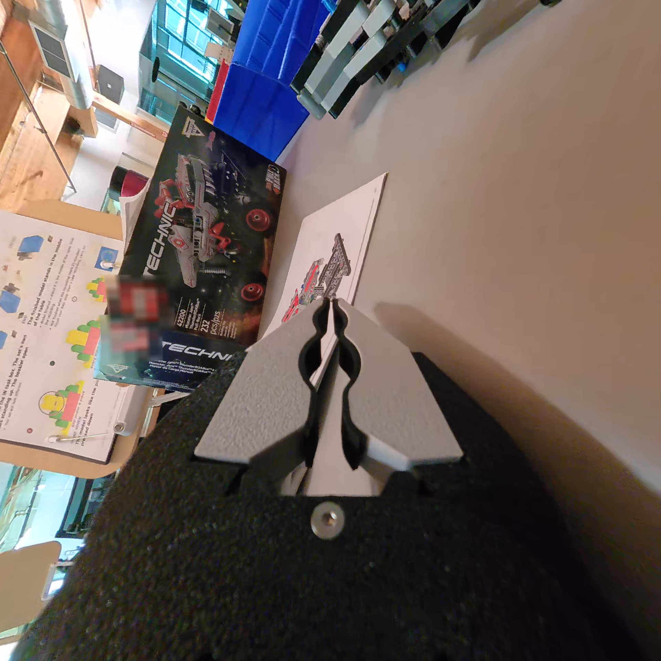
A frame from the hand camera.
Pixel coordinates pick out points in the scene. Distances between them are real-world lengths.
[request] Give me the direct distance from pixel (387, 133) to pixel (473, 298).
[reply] 0.154 meters
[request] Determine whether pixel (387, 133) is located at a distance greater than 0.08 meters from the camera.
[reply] Yes
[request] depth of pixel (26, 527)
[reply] 3.903 meters
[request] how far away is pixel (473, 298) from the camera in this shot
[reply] 0.111 meters
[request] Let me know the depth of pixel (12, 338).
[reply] 0.357 meters
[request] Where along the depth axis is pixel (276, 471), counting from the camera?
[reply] 0.069 meters
